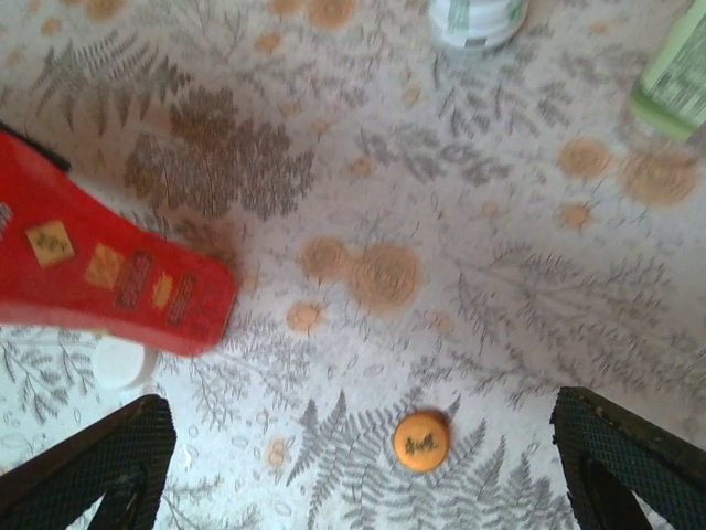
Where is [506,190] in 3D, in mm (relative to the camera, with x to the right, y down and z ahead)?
(94, -49, 266)

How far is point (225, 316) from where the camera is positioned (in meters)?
0.270

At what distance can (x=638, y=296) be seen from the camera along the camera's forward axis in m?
0.236

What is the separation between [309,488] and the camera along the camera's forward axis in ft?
0.790

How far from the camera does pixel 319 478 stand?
24.1 centimetres

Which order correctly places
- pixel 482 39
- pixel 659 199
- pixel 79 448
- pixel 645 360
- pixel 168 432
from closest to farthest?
pixel 79 448, pixel 168 432, pixel 645 360, pixel 659 199, pixel 482 39

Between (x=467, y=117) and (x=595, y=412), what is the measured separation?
0.244 meters

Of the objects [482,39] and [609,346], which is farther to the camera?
[482,39]

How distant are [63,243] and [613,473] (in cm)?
17.4

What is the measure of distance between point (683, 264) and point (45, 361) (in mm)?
407

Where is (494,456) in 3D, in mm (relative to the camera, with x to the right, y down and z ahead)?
(75, 100, 228)

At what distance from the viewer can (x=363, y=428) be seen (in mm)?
244

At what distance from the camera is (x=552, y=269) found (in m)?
0.248

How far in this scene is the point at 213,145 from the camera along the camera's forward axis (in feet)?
1.042

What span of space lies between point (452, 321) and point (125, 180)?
262 mm

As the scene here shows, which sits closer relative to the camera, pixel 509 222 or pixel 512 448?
pixel 512 448

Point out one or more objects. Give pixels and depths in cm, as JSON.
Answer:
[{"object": "orange cap", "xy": [420, 441], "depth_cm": 22.7}]

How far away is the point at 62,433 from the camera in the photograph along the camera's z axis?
0.913ft
